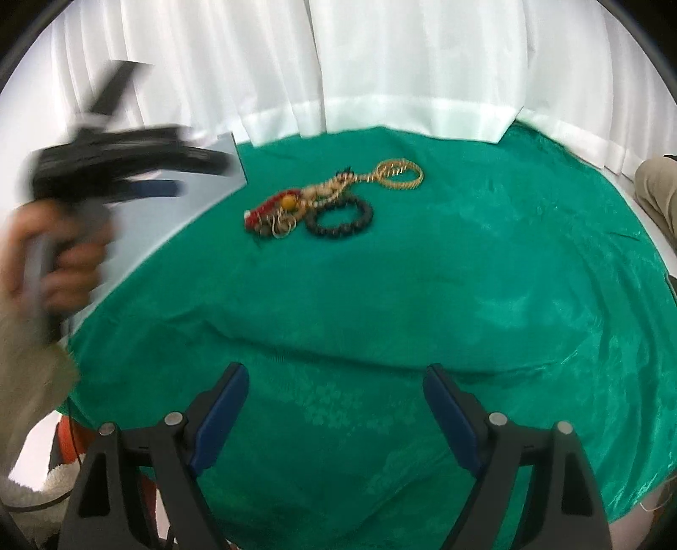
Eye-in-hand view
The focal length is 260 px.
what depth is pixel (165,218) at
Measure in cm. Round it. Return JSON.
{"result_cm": 31}
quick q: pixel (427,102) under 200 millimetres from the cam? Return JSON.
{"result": false}
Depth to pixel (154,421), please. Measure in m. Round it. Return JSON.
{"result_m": 0.14}
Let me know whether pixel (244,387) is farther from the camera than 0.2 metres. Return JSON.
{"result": false}
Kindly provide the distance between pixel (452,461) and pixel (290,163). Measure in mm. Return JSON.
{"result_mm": 460}
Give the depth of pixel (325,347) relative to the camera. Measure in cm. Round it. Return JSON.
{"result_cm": 17}
